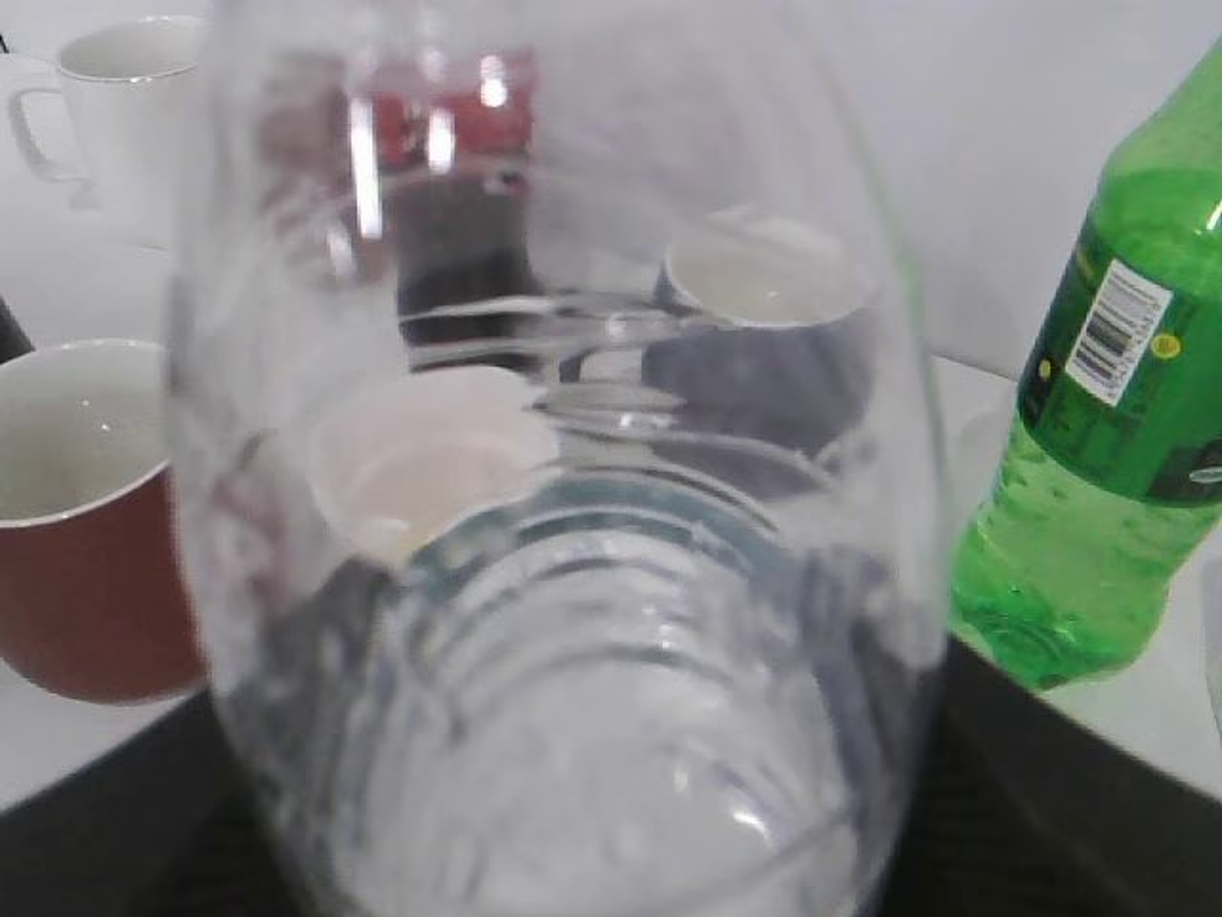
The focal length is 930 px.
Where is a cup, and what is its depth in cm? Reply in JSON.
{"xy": [96, 616], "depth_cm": 26.4}
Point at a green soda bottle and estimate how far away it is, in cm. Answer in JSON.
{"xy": [1104, 497], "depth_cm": 23.9}
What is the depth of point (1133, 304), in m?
0.208
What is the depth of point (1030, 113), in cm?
35.4
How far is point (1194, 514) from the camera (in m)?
0.232
